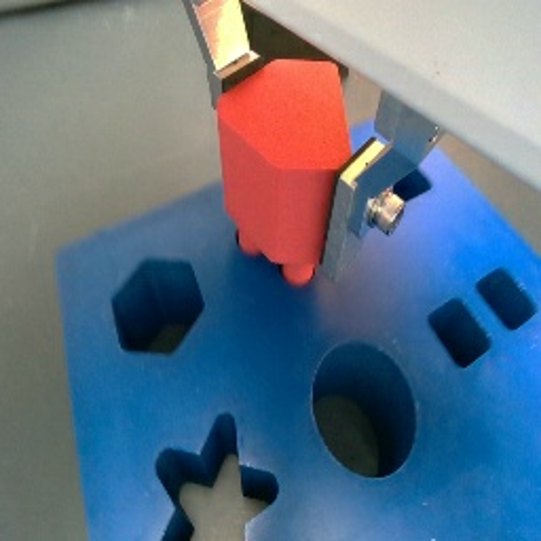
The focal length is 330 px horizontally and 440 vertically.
### what is distance of the point at 75,381 to the camera
approx. 138mm

### Find the difference in distance from the camera, the point at 104,106 versus the point at 98,218.
approx. 63mm

### If I'm looking through this camera, how far away is the point at 362,195?
approx. 106mm

### From where the camera stands, is the point at 62,273 or the point at 136,463 closer?
the point at 136,463

### What distance is the point at 254,106 from the camera at?
approx. 130mm

### Straight-line distance, the point at 98,218 to the point at 62,273?
approx. 91mm

